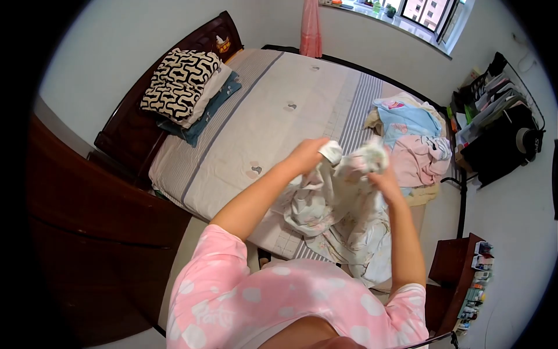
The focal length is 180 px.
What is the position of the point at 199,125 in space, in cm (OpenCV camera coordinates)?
(-76.3, -43.6, 123.4)

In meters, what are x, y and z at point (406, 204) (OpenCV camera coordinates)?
(0.271, 0.060, 0.373)

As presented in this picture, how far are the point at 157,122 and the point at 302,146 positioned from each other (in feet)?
4.641

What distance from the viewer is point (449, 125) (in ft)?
5.799

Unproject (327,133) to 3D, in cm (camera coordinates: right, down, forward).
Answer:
(23.6, -34.2, 126.9)

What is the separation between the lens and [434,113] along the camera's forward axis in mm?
877

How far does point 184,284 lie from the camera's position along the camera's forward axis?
0.201 metres

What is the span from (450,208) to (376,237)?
4.617 ft

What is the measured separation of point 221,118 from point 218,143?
0.780 ft

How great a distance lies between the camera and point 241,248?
0.340 metres

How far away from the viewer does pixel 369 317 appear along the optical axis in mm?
217

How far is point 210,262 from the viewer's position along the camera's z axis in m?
0.256

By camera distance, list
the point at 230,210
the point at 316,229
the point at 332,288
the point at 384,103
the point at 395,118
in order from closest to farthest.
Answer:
the point at 332,288
the point at 230,210
the point at 316,229
the point at 395,118
the point at 384,103

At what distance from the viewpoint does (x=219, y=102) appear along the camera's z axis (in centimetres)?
133.1

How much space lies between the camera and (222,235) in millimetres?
333

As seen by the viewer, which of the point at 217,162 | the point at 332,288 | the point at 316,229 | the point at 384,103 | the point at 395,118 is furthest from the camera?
the point at 217,162

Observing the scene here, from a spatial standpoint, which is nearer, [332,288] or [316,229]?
[332,288]

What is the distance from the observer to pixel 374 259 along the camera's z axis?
36.09 inches

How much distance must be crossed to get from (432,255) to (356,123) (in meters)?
1.494

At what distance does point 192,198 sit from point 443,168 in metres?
1.760

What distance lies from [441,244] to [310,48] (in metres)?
2.760

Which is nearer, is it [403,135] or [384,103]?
[403,135]

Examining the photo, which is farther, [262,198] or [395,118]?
[395,118]
